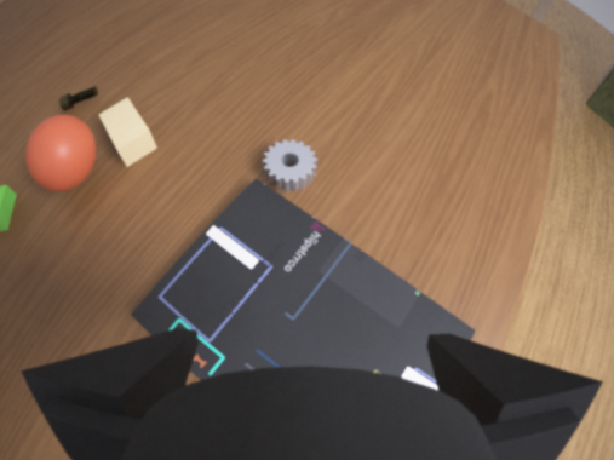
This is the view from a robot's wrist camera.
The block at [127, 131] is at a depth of 263 mm.
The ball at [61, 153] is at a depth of 216 mm.
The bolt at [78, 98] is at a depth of 299 mm.
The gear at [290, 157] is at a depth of 278 mm.
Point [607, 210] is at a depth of 1139 mm.
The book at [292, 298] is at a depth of 226 mm.
